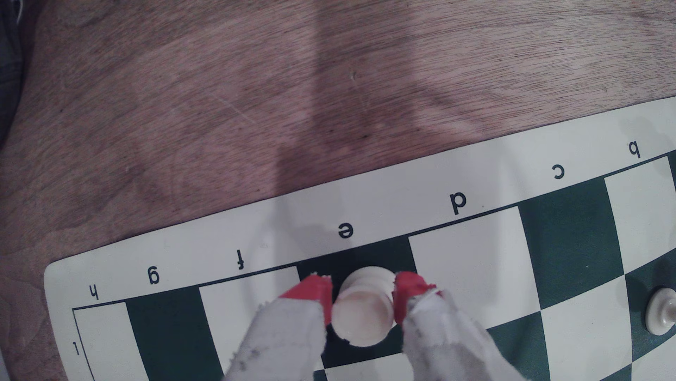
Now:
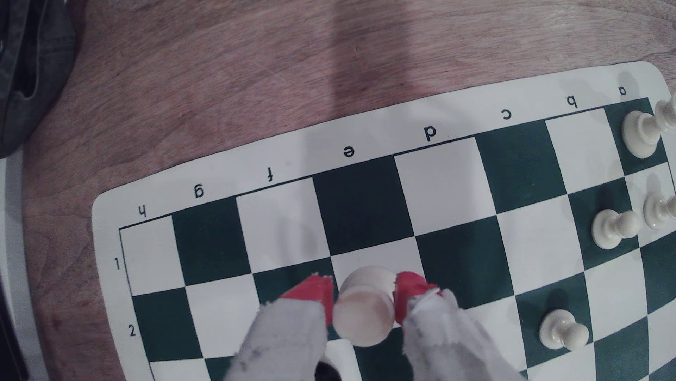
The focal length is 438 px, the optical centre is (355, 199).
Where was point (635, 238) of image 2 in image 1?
out of view
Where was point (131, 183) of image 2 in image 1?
[79, 254]
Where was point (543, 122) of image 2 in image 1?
[602, 180]
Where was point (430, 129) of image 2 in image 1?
[458, 197]
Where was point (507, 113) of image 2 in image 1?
[559, 170]
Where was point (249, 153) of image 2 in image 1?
[211, 228]
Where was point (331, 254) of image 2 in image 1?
[325, 365]
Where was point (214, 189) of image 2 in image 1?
[171, 275]
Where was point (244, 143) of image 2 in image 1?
[205, 213]
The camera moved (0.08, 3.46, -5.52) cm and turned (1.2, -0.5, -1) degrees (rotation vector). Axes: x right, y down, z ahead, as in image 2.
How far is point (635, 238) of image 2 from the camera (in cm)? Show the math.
Same point in image 1: out of view, so can't triangulate
Depth by eye ~ 17.5 cm
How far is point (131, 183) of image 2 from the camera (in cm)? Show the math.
Same point in image 1: (79, 254)
Lens distortion: too large to triangulate
Depth by eye ~ 21.0 cm
